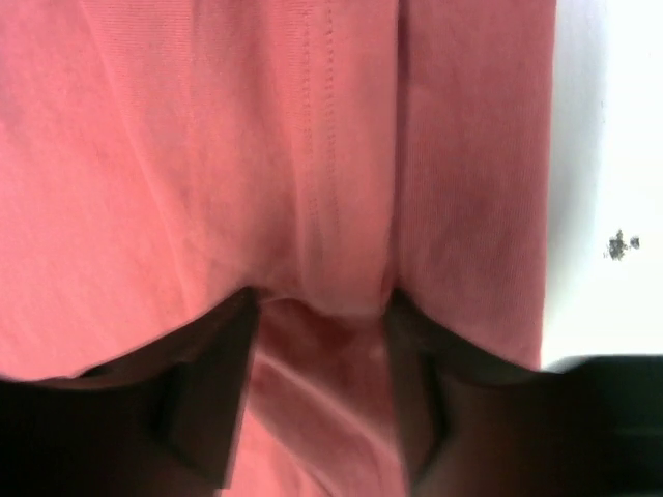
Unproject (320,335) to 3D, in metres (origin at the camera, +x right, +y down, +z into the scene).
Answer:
(-0.005, 0.031, 0.152)

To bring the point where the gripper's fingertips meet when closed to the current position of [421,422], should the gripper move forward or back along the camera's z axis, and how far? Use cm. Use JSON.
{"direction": "back", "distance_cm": 4.7}

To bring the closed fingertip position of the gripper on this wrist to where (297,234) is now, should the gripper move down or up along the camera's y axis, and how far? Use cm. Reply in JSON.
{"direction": "up", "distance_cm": 2.3}

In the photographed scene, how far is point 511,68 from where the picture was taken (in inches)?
4.29

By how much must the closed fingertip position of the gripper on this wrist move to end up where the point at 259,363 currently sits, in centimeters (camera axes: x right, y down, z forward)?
(-2.4, 2.8, 1.4)

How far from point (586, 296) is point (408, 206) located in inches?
2.87

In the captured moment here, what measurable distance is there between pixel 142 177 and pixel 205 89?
46mm

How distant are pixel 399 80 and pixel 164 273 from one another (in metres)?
0.12

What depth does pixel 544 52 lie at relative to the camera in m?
0.11

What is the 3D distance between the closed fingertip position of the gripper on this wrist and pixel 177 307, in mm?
63

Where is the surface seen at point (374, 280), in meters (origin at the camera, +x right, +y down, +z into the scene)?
(0.013, 0.009, 0.135)

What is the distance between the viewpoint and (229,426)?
12.7cm

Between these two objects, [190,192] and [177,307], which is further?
[177,307]

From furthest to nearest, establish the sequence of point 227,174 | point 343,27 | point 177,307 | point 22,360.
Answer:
point 22,360, point 177,307, point 227,174, point 343,27

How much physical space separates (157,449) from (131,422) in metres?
0.01

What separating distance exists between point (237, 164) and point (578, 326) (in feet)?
0.44

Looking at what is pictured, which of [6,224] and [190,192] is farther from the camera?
[6,224]

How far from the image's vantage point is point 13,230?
17.6 centimetres

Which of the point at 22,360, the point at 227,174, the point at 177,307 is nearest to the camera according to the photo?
the point at 227,174

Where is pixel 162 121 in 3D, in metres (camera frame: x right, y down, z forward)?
(-0.056, -0.043, 0.131)

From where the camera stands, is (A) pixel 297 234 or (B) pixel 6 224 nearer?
(A) pixel 297 234

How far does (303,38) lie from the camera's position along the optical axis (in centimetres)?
10.9

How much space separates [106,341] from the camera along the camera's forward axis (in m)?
0.19

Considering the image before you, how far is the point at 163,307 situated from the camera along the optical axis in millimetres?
172

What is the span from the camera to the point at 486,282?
0.439 feet

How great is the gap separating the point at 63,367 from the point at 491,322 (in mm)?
210

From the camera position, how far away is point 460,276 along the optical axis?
13.4 cm
